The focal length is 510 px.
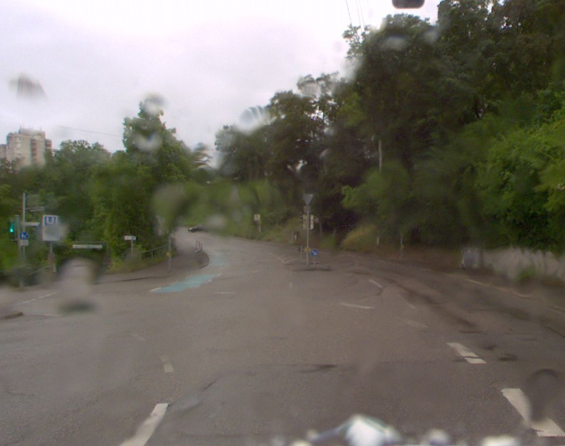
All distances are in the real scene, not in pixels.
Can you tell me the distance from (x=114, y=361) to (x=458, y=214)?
21.2m

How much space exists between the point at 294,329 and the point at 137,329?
3.32m

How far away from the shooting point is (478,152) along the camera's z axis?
24376mm

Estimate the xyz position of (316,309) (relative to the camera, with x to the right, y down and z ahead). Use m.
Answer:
(0.92, 2.16, 12.87)

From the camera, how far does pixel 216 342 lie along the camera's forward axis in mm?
9104

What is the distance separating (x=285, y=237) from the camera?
206 feet

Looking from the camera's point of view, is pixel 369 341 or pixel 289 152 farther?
pixel 289 152

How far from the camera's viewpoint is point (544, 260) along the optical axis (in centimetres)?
1817

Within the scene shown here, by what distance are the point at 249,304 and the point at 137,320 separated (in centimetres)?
319

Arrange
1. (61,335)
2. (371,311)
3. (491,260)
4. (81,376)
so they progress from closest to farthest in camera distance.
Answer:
1. (81,376)
2. (61,335)
3. (371,311)
4. (491,260)

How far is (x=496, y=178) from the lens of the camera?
63.3ft

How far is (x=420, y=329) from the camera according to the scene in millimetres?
9249

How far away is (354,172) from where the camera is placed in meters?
53.7

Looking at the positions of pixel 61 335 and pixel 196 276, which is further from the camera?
pixel 196 276

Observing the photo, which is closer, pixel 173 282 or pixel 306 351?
pixel 306 351

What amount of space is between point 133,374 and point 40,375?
1361mm

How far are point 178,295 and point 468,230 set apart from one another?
15397mm

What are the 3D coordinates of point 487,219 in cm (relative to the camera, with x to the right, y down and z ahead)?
(973, -18, 2280)

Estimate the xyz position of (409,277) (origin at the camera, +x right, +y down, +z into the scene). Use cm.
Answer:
(582, 242, 2244)

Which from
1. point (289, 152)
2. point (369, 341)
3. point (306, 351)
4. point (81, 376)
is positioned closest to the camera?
point (81, 376)

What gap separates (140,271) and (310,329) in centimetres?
2418

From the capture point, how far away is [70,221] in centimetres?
7903

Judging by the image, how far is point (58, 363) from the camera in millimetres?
8130
